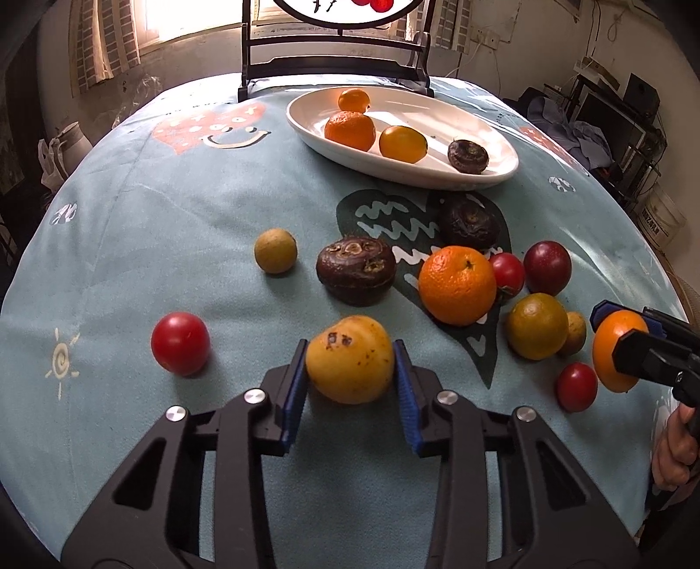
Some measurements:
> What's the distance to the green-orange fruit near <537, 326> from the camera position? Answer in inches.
~4.5 in.
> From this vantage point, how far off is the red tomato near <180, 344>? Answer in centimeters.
~9.9 cm.
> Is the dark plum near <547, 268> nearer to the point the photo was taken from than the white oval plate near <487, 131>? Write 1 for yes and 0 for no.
1
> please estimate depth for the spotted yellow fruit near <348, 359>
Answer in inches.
~3.7 in.
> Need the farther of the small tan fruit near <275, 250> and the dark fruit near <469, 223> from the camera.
The dark fruit.
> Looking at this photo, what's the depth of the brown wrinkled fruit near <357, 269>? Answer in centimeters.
~13.4 cm.
